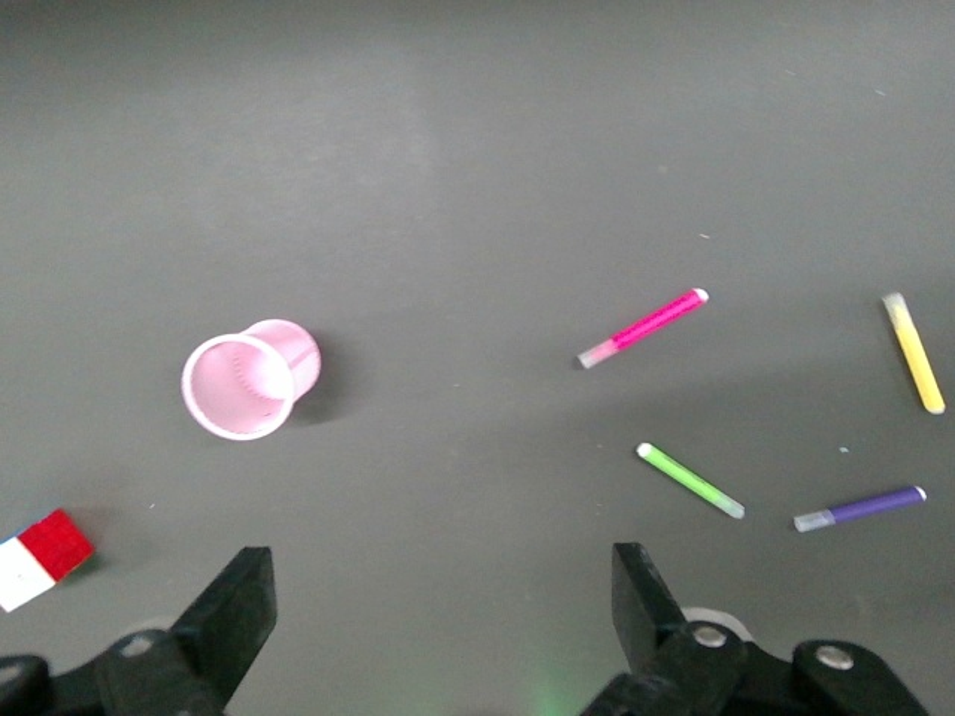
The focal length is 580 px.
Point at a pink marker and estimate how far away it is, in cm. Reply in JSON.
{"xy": [694, 297], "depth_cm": 54.9}
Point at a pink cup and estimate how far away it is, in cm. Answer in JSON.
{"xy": [243, 379], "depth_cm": 56.1}
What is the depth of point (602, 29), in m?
0.498
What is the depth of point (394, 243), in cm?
54.0
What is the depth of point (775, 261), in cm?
54.8
